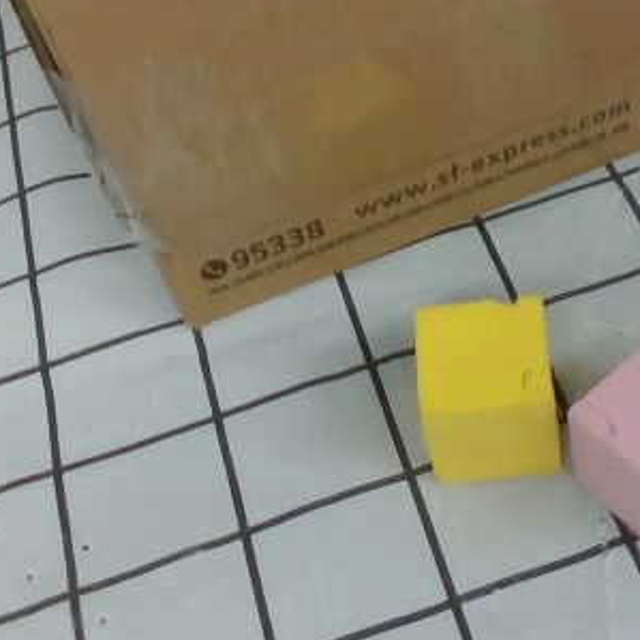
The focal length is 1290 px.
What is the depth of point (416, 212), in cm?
41.5
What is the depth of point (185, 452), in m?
0.39
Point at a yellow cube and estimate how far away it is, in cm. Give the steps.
Location: (486, 397)
Edge pixels: (474, 301), (496, 478)
Size in pixels = √((496 − 474)² + (478 − 301)²) = 178 px
Physical size ≈ 5.0 cm
Depth = focal length × physical size / size in pixels = 1290 × 5.0 / 178 = 36.2 cm
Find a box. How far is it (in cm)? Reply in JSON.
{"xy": [324, 56], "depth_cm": 35.0}
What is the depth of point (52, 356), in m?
0.42
